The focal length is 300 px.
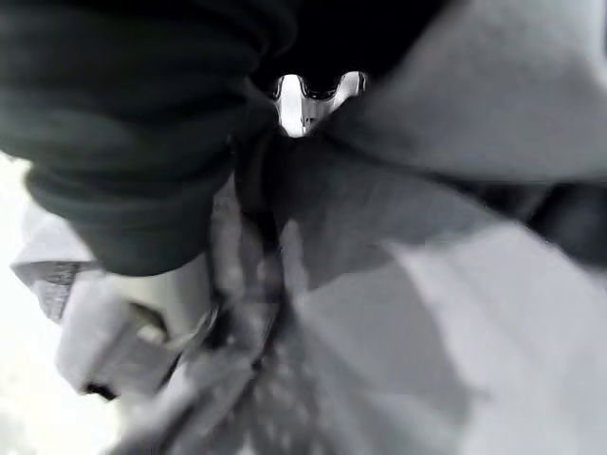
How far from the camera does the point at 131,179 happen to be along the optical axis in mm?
64

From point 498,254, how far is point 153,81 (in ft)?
0.341

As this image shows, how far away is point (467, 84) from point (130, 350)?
0.131 meters

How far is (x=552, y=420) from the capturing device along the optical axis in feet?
0.249

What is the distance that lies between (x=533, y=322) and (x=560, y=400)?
0.020m

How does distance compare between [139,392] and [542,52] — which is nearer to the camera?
[542,52]

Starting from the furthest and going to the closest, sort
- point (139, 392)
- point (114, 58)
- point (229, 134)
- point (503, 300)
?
point (139, 392) → point (503, 300) → point (229, 134) → point (114, 58)

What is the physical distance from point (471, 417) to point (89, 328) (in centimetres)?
12.2

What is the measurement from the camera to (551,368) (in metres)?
0.081

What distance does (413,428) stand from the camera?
83 mm

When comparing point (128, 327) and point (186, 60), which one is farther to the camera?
point (128, 327)

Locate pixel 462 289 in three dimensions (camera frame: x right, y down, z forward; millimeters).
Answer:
(54, 15, 93)

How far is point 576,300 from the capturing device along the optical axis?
88 millimetres

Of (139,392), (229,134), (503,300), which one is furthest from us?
(139,392)

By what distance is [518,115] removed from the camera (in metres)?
0.077

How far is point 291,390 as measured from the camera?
10.0 centimetres

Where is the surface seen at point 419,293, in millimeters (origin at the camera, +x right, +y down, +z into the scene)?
(42, 17, 94)

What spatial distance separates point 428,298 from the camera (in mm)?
93

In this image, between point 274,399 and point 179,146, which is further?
point 274,399

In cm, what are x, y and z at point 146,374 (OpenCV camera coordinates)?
(-5.1, 4.9, 10.9)

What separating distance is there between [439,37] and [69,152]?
0.086 meters

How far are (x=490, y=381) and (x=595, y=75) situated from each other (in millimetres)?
77

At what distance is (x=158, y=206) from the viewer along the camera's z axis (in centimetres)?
6.8
